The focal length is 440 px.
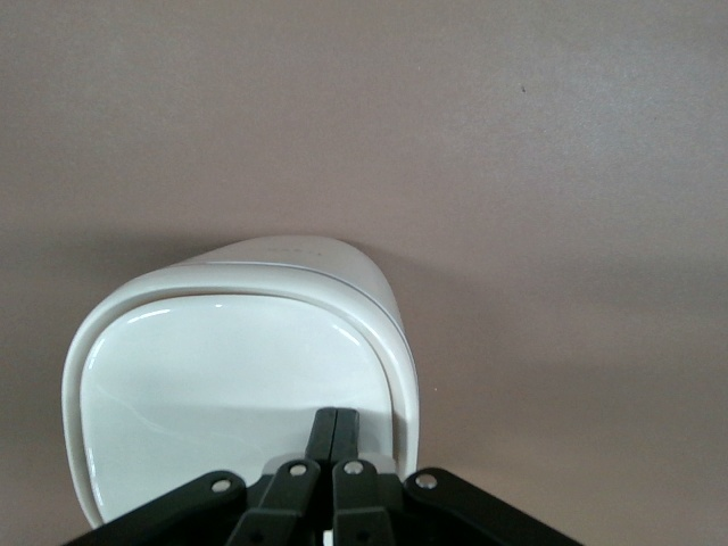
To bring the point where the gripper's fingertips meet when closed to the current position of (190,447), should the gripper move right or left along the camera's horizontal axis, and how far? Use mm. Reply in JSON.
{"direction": "left", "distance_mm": 54}

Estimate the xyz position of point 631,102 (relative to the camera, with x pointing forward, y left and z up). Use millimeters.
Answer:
(251, -152, 99)

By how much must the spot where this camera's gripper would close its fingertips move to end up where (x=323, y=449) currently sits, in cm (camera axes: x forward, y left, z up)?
(-3.2, 0.3, 0.4)

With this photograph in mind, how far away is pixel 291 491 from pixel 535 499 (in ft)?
0.893

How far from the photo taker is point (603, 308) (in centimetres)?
27.7

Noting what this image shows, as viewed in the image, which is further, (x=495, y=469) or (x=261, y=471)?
(x=495, y=469)

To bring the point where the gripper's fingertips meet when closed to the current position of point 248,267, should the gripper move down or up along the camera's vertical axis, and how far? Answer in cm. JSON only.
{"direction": "up", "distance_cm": 5.5}

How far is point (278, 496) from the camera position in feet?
0.320

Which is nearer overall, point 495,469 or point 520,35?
point 520,35

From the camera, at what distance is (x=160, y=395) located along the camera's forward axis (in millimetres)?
151

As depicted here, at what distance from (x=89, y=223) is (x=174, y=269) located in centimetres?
16.9

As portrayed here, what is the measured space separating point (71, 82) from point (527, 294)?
304 mm

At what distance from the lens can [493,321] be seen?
281 mm

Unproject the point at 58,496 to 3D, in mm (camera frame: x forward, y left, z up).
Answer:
(317, 227, -163)

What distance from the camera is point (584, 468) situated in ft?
0.990

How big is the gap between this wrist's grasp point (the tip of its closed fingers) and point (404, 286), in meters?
0.135

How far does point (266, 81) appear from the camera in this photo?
0.254 metres

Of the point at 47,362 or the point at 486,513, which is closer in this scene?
the point at 486,513

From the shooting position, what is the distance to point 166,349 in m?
0.146

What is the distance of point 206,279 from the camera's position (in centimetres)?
14.2

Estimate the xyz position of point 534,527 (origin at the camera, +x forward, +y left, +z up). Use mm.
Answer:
(86, -33, -50)

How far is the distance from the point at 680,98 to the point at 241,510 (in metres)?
0.300

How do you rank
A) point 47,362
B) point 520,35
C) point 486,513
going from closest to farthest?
point 486,513
point 520,35
point 47,362

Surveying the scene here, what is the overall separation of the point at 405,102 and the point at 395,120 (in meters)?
0.011

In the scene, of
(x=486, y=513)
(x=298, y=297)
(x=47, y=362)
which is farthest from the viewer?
(x=47, y=362)

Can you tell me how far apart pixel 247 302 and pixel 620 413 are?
0.271 metres

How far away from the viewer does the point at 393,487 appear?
0.104 metres
